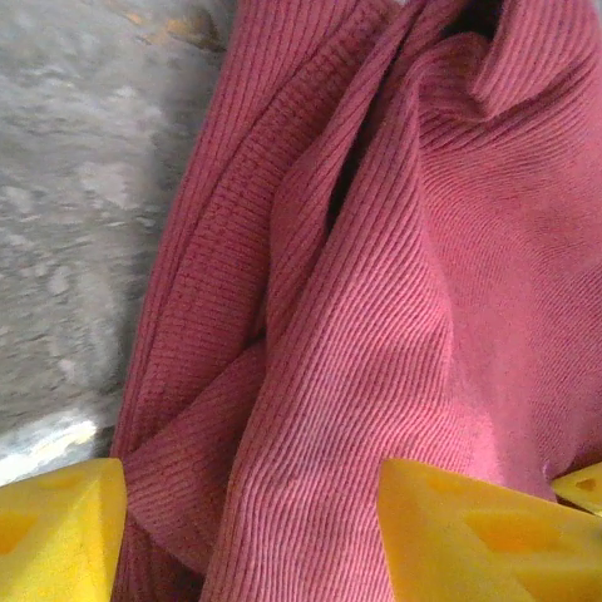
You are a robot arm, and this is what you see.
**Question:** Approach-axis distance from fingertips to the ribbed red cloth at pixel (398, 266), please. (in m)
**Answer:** 0.022 m.

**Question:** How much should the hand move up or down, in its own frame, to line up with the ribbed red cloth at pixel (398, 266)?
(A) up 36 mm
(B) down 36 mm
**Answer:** A

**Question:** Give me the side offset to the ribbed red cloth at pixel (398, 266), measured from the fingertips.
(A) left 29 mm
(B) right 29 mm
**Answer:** B

